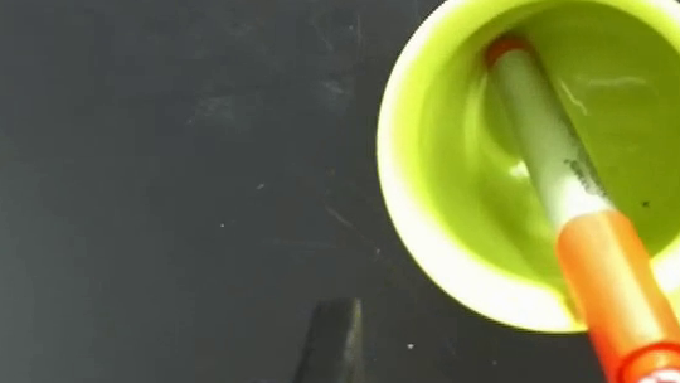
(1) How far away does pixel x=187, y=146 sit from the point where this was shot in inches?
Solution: 13.7 in
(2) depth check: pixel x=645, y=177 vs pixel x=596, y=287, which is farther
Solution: Pixel x=645, y=177
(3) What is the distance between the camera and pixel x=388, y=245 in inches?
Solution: 12.9 in
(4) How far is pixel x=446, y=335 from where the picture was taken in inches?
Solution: 12.8 in
